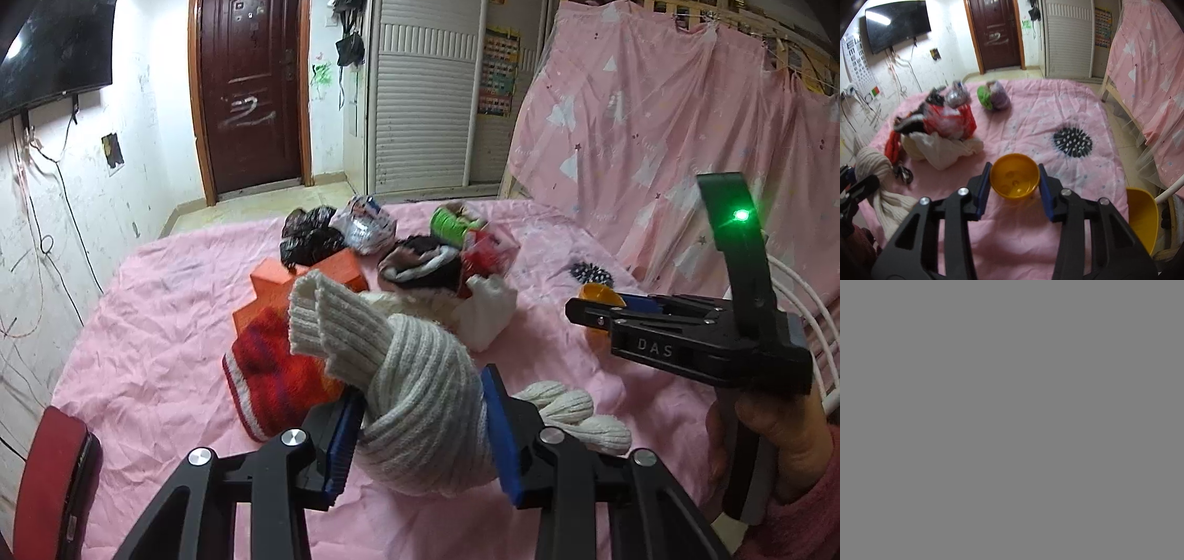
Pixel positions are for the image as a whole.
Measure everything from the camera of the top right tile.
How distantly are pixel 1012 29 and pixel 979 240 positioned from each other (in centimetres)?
267.3

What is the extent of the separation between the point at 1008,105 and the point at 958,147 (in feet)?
0.365

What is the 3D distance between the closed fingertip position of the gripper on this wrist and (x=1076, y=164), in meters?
0.068

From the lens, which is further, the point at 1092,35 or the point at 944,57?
the point at 944,57

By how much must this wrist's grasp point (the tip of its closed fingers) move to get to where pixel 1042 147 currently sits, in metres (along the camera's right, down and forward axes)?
(0.033, -0.023, 0.026)

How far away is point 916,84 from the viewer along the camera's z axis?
109.9cm

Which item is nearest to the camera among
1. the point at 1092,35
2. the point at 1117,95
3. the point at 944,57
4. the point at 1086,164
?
the point at 1086,164

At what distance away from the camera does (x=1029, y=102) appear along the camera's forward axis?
0.219 metres

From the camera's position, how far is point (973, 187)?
0.277 ft

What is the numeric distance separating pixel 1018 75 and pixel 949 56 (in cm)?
125.0

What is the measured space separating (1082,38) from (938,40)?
2.081 meters

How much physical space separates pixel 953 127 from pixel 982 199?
0.085m

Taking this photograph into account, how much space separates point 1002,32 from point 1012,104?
8.139 ft

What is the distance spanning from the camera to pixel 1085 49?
4.650ft

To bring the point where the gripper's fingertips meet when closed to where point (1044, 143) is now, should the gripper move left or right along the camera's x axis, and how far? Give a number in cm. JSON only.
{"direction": "right", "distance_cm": 3.5}

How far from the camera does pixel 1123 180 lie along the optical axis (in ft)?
0.354

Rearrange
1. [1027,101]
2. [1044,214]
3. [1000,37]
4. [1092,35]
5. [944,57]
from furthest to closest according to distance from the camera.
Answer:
[1000,37] > [944,57] > [1092,35] > [1027,101] > [1044,214]

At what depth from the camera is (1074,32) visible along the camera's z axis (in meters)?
1.247

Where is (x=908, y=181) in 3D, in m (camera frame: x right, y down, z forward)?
(-0.149, 0.065, 0.134)

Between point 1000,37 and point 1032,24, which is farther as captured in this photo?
point 1000,37

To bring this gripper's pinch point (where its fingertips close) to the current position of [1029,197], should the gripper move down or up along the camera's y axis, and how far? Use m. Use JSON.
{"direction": "down", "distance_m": 0.022}

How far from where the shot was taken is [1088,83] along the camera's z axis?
176.0 centimetres

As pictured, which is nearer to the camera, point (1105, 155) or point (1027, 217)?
point (1027, 217)

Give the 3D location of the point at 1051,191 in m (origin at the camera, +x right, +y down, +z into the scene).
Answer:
(0.025, 0.038, 0.081)

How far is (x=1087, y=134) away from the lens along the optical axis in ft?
0.518

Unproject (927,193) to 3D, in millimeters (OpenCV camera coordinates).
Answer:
(-106, 70, 125)

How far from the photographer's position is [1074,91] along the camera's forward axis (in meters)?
0.222
